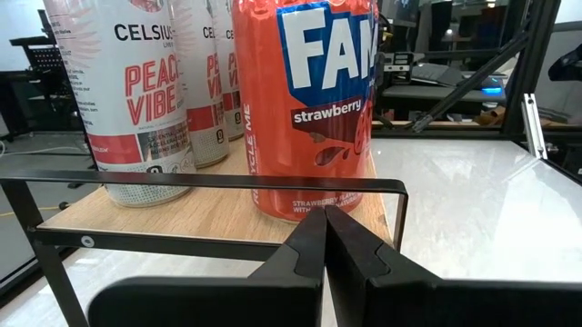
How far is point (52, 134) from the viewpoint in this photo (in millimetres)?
3477

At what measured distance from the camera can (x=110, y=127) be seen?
156mm

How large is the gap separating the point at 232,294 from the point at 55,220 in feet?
0.614

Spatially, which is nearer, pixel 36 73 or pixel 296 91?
pixel 296 91

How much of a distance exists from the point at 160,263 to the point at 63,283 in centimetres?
17.9

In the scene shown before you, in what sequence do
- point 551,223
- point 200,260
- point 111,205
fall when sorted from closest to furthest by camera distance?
point 111,205 → point 200,260 → point 551,223

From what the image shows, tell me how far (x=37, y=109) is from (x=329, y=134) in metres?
4.181

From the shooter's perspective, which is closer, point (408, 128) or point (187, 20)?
point (187, 20)

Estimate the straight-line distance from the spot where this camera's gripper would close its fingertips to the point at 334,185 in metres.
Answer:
0.022

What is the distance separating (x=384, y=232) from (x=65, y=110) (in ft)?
10.961

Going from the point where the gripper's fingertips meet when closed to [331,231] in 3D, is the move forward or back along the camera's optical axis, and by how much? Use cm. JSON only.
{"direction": "back", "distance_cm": 2.5}

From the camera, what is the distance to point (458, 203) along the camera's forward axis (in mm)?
442

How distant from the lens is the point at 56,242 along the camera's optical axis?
16.1cm

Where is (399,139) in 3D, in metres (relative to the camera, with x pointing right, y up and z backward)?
(0.254, 0.065, -0.705)

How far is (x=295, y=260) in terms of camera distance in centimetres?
6.5

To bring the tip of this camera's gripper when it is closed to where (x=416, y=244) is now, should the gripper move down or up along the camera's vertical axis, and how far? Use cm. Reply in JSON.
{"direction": "down", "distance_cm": 7.7}

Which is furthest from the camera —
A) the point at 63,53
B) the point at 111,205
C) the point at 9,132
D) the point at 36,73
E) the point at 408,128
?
the point at 9,132

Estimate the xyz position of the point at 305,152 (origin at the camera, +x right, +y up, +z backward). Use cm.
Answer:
(0.5, 0.6, -13.2)

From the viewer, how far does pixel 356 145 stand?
13.7cm

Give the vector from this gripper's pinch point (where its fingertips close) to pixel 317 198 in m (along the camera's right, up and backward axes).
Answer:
(0.002, 0.003, -0.037)

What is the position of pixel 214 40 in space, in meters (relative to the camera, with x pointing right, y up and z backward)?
(-0.057, 0.091, -0.211)

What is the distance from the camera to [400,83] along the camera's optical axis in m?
1.060

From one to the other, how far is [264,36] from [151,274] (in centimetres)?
31.3

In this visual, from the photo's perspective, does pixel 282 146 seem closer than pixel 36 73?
Yes

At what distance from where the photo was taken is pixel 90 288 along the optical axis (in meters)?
0.312

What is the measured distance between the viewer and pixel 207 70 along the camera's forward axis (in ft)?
0.681

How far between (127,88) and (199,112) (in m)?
0.065
